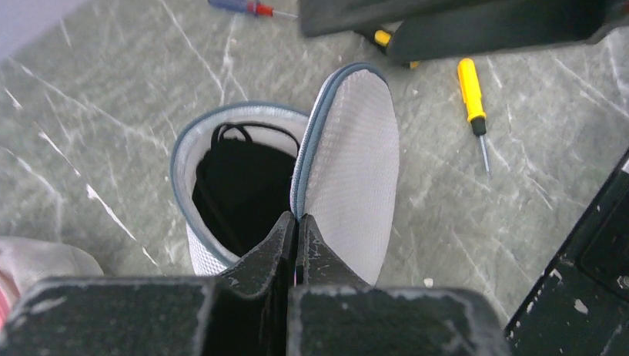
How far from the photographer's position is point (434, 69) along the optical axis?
0.404 m

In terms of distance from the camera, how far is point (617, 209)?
316 mm

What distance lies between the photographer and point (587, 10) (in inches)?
4.91

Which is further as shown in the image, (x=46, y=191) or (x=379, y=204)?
(x=46, y=191)

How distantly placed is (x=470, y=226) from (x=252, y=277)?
0.306 m

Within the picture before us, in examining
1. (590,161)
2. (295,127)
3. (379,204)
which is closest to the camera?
(379,204)

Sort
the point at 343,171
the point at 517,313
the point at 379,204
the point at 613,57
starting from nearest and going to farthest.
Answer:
the point at 343,171 → the point at 379,204 → the point at 517,313 → the point at 613,57

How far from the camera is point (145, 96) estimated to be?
0.432 m

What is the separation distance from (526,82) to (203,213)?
0.385 metres

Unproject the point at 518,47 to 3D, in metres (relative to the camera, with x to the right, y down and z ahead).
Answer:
(0.084, -0.054, 0.136)

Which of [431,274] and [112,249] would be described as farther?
[112,249]

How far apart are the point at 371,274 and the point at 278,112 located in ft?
0.463

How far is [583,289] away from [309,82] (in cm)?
35.5

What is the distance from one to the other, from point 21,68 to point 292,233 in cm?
57.2

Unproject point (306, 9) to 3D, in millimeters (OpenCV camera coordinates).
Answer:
(-2, -48, 95)

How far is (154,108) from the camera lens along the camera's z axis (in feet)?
1.388

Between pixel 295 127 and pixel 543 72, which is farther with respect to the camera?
pixel 543 72

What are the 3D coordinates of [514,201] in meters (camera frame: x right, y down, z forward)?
(0.204, 0.024, 0.336)

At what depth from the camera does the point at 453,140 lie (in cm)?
36.7

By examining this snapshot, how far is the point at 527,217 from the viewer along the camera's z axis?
12.93 inches

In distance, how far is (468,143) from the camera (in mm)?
364

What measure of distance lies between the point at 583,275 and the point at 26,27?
2.487ft

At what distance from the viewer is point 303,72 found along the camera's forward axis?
16.59 inches
